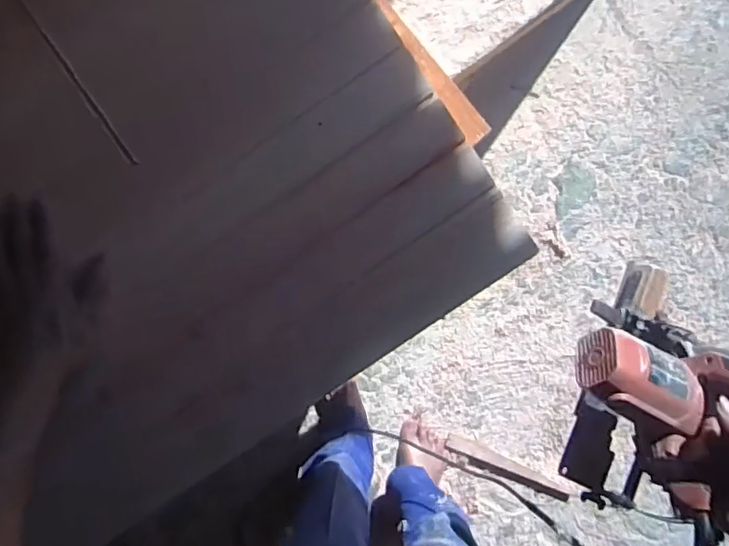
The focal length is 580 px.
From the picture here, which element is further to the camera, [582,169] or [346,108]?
[582,169]

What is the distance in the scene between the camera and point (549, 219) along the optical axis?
128.1 centimetres

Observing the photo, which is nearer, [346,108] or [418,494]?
[346,108]

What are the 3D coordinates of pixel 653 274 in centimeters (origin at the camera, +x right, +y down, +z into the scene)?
(40.0, 0.3, 80.6)

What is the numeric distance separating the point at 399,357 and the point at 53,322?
871 mm

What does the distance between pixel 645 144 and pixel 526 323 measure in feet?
1.540

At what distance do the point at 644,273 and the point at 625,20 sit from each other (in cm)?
73.3

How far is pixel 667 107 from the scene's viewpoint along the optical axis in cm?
126.9

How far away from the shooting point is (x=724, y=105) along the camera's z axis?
49.90 inches

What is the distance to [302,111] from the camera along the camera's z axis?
0.563m

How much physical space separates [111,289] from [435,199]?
32.5 centimetres

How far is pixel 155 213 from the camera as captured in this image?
1.838 ft

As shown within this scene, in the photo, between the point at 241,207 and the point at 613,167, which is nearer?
the point at 241,207

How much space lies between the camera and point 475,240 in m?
0.570

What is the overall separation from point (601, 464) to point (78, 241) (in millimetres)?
669

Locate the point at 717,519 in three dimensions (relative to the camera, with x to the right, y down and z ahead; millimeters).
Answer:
(342, 239, 565)

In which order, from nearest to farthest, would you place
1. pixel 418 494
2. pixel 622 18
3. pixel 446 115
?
pixel 446 115 → pixel 418 494 → pixel 622 18

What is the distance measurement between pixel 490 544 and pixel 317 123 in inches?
43.06

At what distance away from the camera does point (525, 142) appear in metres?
1.278

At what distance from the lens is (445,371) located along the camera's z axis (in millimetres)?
1301

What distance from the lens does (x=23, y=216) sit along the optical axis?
0.546 meters

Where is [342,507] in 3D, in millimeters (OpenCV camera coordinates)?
(-29, 321, 795)

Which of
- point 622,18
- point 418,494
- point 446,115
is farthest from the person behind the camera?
point 622,18
